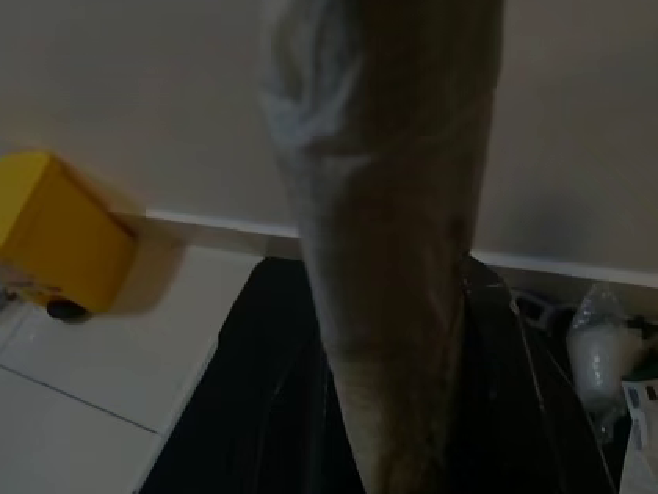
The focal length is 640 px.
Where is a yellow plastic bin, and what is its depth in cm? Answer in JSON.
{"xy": [24, 223], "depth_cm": 100.6}
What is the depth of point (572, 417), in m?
0.068
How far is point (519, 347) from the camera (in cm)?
7.4
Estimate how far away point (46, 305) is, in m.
1.125
